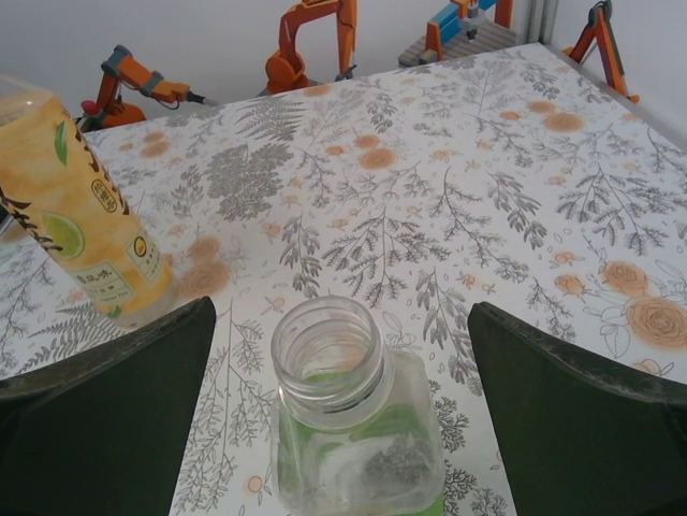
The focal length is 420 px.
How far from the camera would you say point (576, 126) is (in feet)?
1.456

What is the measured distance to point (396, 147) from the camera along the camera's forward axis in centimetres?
46.8

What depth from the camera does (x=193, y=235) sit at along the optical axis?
0.412 metres

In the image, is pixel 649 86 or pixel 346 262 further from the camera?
pixel 649 86

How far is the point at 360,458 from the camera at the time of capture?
4.77 inches

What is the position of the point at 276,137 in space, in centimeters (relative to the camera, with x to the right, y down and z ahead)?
(-8.7, -14.9, 52.9)

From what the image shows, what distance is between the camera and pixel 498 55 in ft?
1.978

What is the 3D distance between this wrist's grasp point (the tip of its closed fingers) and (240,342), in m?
0.184

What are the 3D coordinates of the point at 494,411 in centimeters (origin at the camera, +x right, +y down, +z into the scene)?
(4.5, 4.7, 12.7)

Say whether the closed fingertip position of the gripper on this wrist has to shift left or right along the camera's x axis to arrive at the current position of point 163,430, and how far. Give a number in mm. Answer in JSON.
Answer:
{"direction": "left", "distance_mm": 46}

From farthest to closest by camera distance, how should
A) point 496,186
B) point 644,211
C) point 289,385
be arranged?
point 496,186 → point 644,211 → point 289,385

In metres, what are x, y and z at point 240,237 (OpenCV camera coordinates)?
(-0.099, -0.018, 0.399)

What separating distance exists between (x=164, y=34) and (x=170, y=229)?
36.5cm

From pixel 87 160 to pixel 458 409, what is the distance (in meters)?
0.275

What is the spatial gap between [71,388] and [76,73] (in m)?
0.737

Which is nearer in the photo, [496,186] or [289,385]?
[289,385]

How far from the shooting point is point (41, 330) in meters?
0.352

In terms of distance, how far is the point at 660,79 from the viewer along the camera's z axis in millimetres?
457

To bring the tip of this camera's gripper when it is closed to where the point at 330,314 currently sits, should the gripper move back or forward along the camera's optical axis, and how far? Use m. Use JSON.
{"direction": "back", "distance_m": 0.026}

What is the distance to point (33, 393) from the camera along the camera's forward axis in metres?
0.068

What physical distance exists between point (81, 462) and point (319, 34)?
2.221ft

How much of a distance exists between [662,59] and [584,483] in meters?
0.538

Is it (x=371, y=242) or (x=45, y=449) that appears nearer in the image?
(x=45, y=449)

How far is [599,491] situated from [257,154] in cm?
48.5

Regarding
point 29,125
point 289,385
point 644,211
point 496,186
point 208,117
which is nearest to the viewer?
point 289,385

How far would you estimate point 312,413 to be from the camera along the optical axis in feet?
0.372

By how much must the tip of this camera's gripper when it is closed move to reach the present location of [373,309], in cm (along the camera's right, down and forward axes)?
(2.2, 2.0, 16.5)
